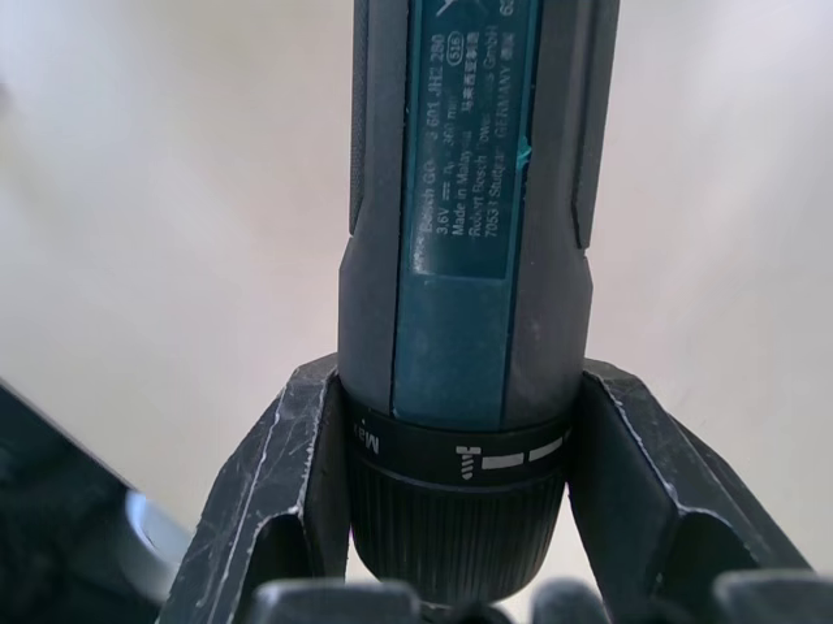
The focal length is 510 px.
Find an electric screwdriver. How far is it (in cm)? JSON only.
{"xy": [482, 94], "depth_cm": 6.0}
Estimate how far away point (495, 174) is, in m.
0.062
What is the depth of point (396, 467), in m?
0.072
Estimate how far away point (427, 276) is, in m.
0.066
